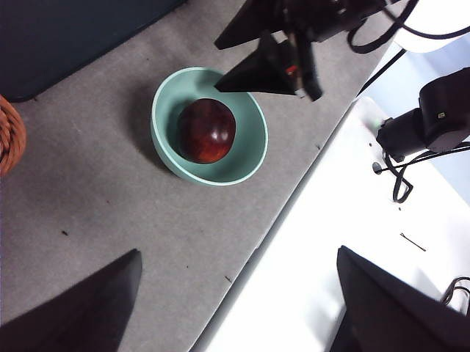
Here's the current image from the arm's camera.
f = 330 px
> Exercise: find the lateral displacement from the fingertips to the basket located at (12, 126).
0.158 m to the left
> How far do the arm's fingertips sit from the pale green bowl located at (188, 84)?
0.255 m
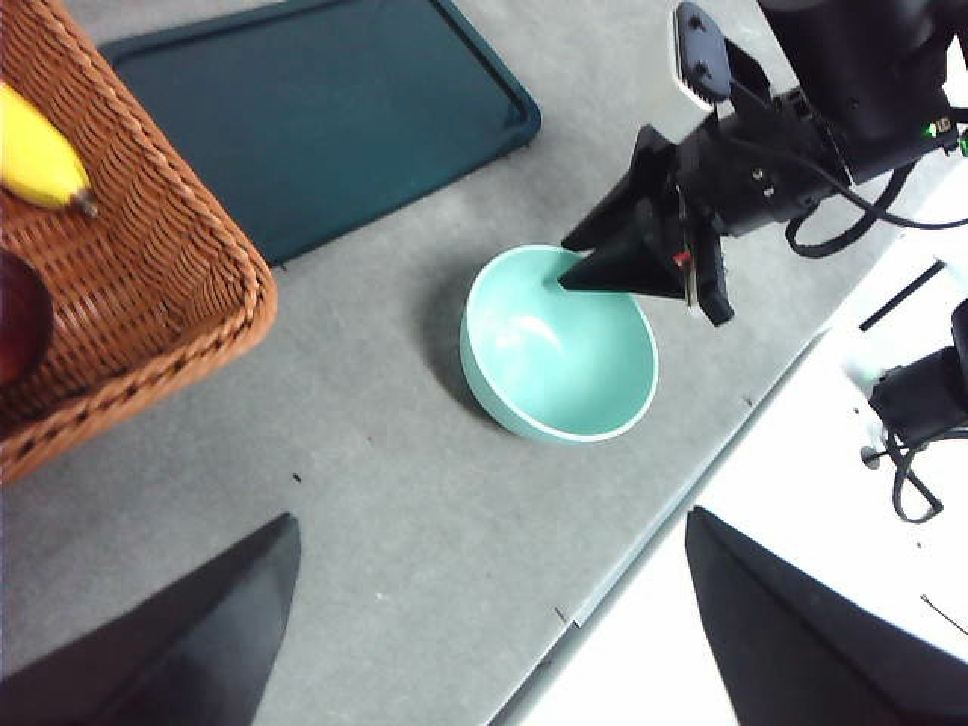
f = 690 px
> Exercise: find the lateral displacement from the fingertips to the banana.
0.206 m to the left
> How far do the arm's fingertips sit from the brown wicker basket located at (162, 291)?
0.286 m
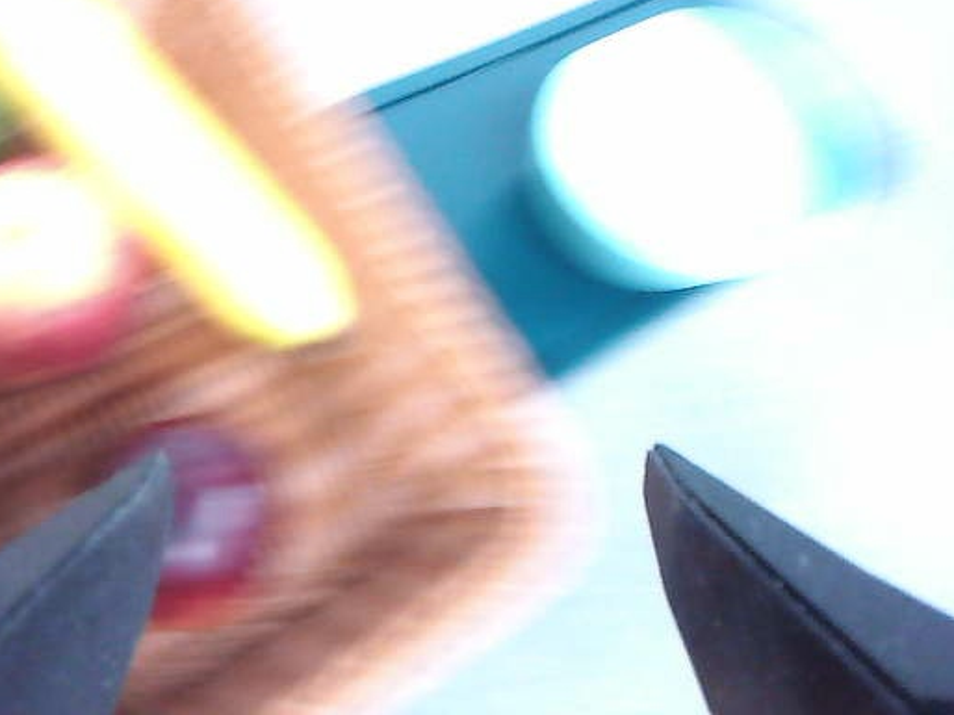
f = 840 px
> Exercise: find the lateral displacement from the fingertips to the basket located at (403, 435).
0.004 m to the left
